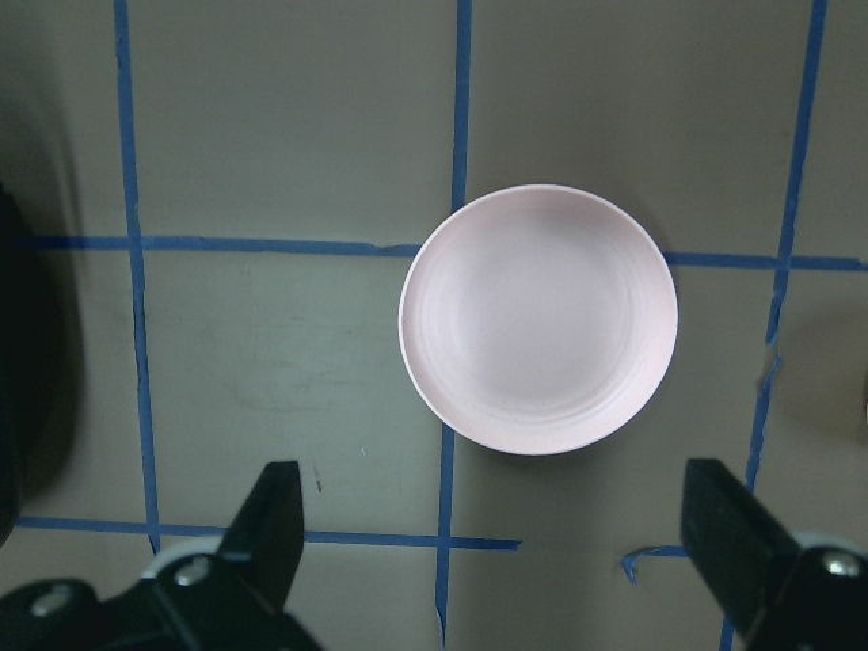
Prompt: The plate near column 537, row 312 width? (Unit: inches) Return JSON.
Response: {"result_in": 7.8}

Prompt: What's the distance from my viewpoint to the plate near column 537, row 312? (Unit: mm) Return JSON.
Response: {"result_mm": 474}

